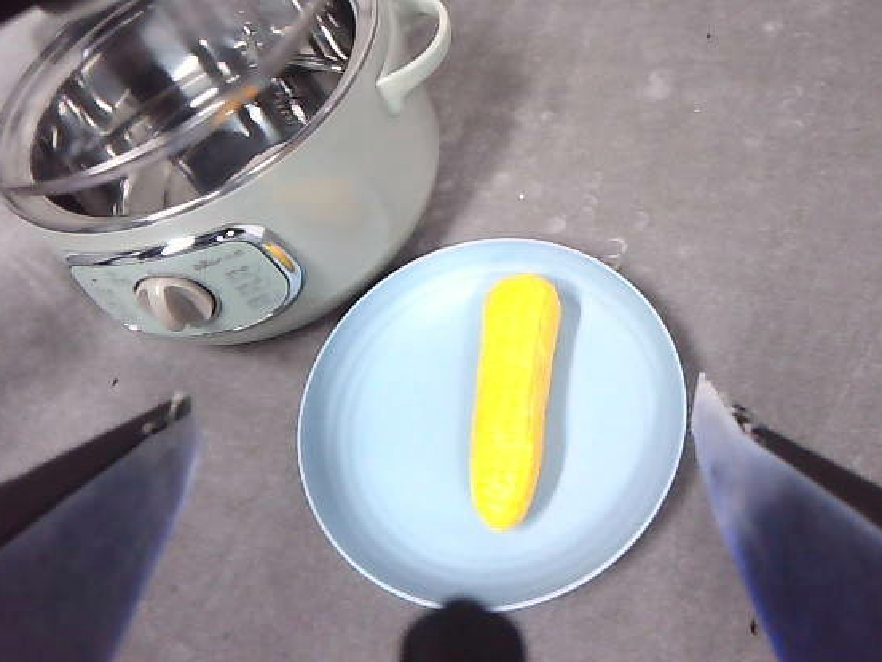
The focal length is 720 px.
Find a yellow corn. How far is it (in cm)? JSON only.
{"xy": [514, 396], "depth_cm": 35.1}
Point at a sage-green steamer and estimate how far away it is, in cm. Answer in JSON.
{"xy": [361, 168], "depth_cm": 38.0}
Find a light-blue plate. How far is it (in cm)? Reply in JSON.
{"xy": [377, 441], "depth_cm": 38.8}
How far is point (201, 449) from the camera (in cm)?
42.0
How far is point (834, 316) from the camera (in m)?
0.364
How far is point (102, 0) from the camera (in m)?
0.360
